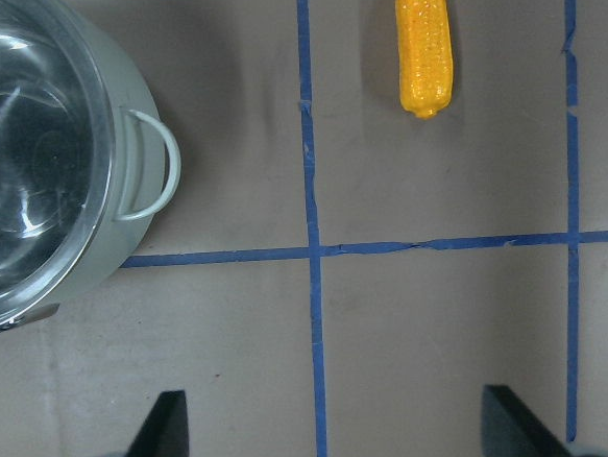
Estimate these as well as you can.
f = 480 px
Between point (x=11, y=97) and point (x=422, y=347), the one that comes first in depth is point (x=11, y=97).
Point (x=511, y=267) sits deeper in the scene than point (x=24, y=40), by 9.8 cm.
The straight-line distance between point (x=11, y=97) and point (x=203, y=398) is 30.2 cm.
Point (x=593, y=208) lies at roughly 43.8 cm from the camera.
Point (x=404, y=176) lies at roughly 43.1 cm from the camera.
